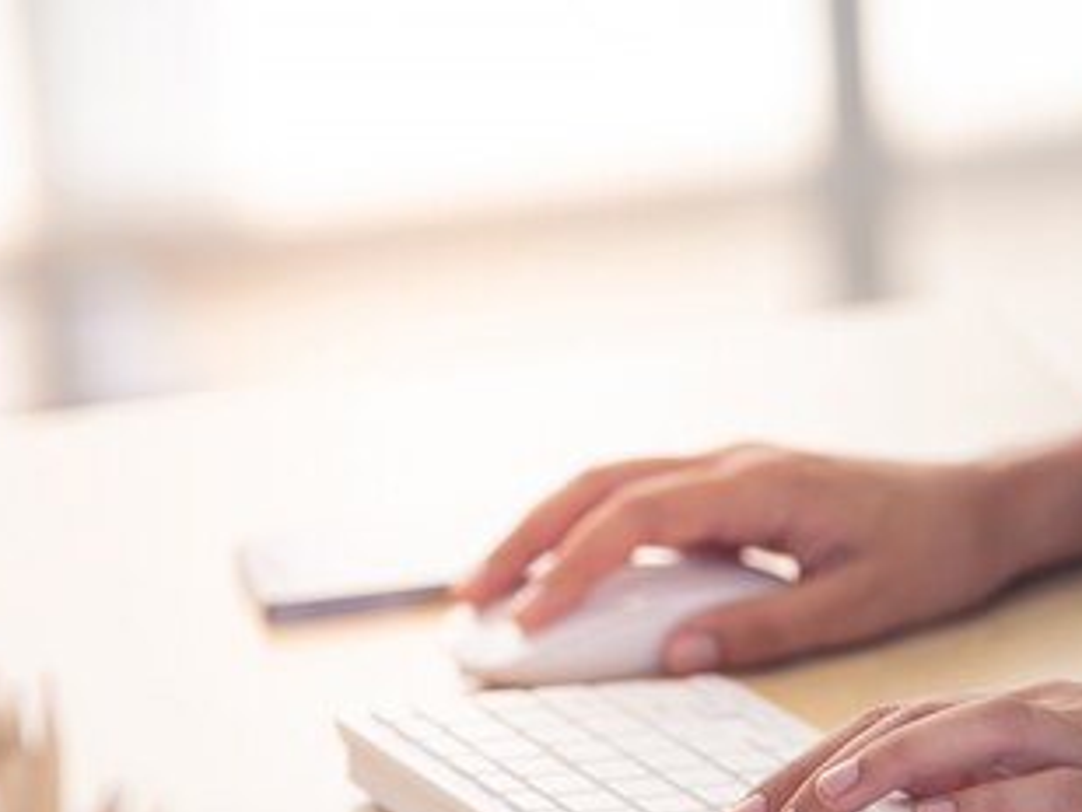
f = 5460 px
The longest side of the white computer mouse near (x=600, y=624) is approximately eleven centimetres.
